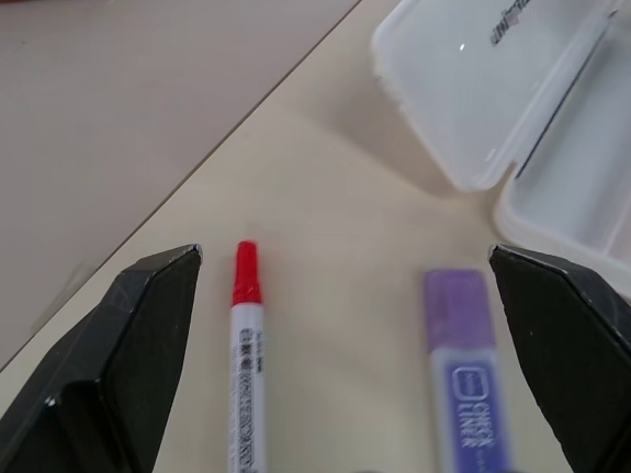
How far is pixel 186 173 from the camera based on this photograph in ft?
0.775

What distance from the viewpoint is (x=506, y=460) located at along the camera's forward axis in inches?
5.91

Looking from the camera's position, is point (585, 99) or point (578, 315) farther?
point (585, 99)

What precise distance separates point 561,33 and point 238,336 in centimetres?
23.9

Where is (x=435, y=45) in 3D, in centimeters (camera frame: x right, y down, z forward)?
(5.2, -8.3, 18.7)

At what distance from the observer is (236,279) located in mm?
194

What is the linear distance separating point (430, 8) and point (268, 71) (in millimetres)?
116

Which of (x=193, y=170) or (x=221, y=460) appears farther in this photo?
(x=193, y=170)

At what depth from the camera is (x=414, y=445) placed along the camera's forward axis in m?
0.164

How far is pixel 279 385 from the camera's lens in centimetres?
17.8

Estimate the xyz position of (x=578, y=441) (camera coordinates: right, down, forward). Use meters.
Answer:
(0.044, 0.035, 0.072)

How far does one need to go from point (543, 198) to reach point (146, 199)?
0.200 metres

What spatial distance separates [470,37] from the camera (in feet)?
0.655

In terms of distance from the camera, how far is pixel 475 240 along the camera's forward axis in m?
0.202

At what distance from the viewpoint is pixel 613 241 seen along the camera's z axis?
0.641 feet

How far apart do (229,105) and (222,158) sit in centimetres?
4.0

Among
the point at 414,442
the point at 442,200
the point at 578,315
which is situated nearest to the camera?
the point at 578,315

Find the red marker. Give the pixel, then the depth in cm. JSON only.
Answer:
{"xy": [246, 373], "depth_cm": 17.1}
